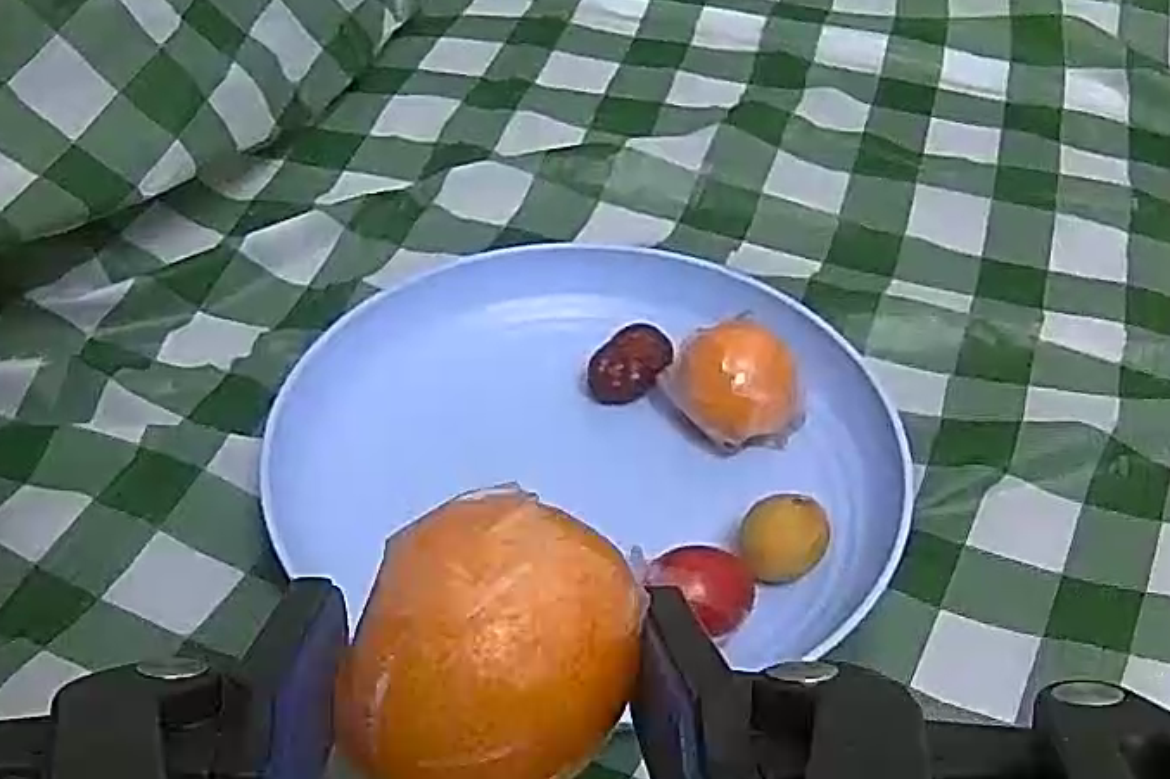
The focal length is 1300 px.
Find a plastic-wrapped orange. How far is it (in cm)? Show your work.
Pixel: (491, 662)
Endpoints: (362, 618), (619, 715)
Size in pixels = √((619 − 362)² + (715 − 618)²) = 275 px
Real size ≈ 2.8 cm
Distance from the camera = focal length × real size ÷ size in pixels = 1300 × 2.8 ÷ 275 = 13.2 cm
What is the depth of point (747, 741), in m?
0.097
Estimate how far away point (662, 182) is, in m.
0.528
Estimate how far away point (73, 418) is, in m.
0.435
